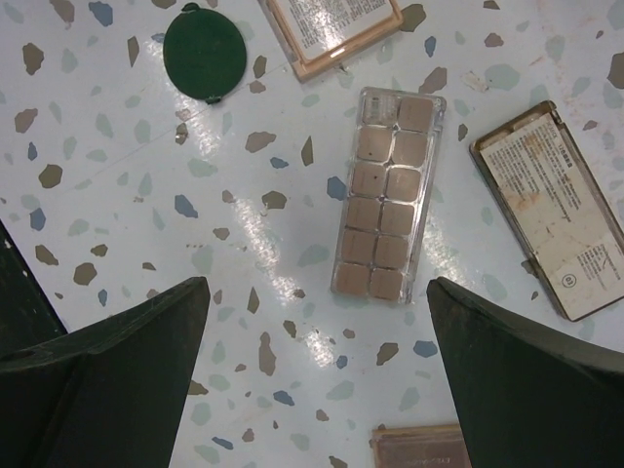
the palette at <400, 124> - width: 0.049 m
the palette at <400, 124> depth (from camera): 0.229 m
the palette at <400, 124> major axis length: 0.125 m
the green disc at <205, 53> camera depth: 0.238 m
